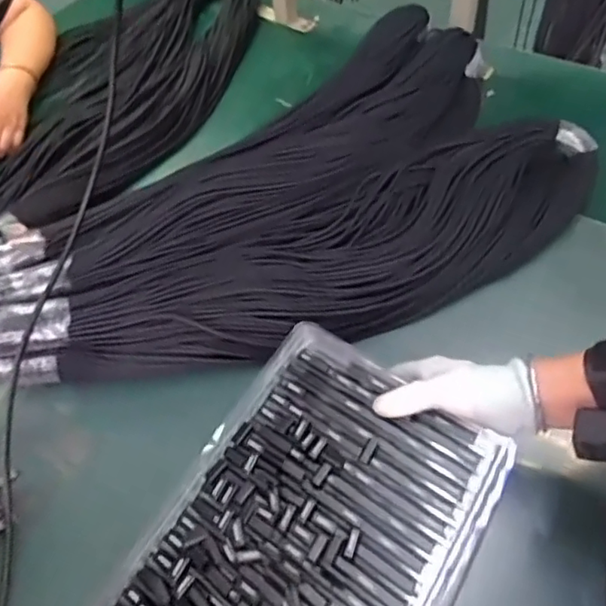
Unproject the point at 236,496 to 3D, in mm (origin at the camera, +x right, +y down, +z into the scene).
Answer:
(-53, 147, 479)

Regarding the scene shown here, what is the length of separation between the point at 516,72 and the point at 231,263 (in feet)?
1.888

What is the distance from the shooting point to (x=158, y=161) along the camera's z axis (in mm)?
783

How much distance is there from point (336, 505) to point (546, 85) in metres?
0.694

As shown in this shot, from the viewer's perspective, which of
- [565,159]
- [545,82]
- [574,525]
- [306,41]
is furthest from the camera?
[306,41]

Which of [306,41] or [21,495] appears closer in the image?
[21,495]

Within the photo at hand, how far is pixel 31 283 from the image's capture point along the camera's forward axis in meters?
0.614

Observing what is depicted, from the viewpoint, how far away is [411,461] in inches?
19.10

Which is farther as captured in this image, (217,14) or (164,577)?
(217,14)

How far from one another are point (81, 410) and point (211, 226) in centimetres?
23.3

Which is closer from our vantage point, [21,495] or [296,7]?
[21,495]

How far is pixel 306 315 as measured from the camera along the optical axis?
1.959 feet

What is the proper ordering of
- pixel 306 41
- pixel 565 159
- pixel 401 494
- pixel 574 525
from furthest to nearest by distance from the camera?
pixel 306 41 > pixel 565 159 > pixel 574 525 > pixel 401 494

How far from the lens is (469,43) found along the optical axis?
2.488 ft

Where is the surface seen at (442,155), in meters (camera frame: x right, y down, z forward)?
(0.171, -0.186, 0.700)

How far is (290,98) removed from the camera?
876 millimetres

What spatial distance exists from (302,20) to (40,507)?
839mm

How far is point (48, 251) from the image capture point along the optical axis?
25.14 inches

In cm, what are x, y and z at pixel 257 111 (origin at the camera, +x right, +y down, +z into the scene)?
(-7.2, -30.1, 85.9)

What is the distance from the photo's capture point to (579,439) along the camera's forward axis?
16.39 inches

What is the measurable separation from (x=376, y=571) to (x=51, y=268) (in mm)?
432

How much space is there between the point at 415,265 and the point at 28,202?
0.481 m

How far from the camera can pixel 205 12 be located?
101.0cm
